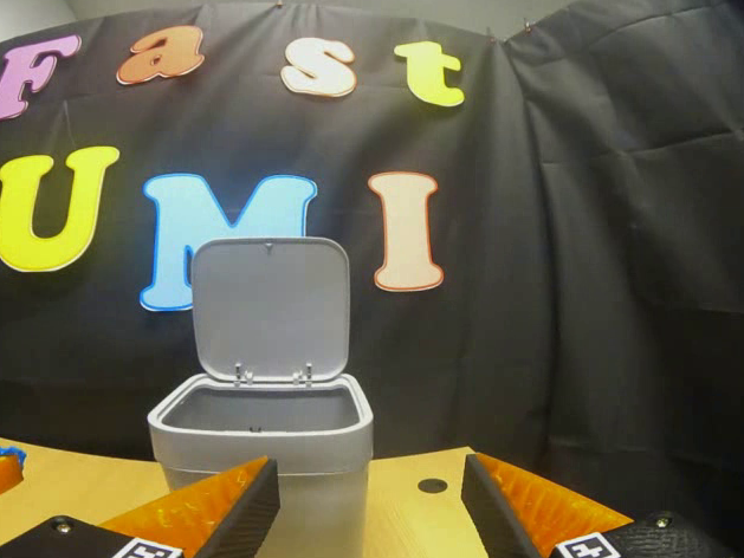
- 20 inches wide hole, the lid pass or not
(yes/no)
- yes
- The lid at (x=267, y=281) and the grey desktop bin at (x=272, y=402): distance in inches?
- 7.0 inches
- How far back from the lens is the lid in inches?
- 17.6 inches
